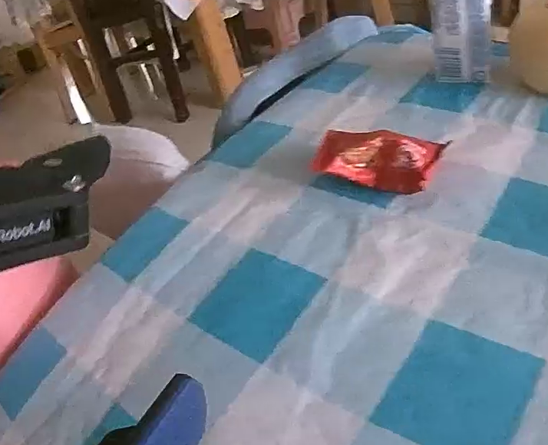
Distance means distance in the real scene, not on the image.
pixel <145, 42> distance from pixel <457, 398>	161.3 cm
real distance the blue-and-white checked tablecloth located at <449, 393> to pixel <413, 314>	4.4 cm
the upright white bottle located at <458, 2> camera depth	30.5 cm
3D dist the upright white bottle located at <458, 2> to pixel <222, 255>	24.5 cm
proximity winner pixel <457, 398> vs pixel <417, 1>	pixel <457, 398>
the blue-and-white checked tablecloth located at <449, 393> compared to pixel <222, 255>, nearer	the blue-and-white checked tablecloth located at <449, 393>
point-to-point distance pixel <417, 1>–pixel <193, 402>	161.7 cm
